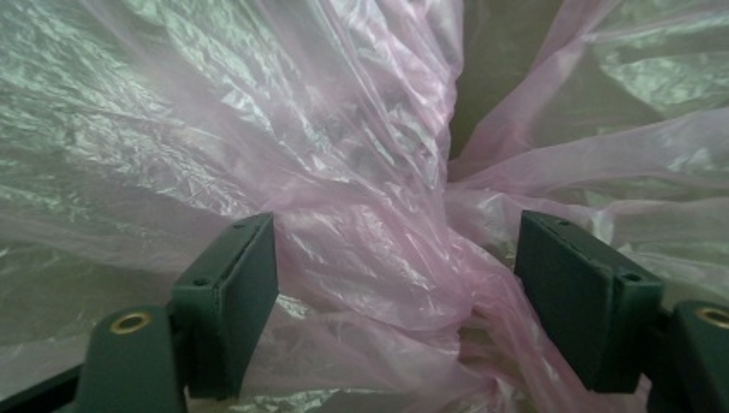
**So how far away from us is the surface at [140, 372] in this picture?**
around 5.1 centimetres

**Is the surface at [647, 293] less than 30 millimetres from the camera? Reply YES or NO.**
NO

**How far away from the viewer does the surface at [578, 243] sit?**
around 7.9 centimetres

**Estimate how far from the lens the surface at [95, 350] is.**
around 5.5 centimetres

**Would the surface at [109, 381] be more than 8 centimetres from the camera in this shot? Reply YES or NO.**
NO

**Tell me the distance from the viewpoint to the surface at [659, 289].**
around 6.3 centimetres

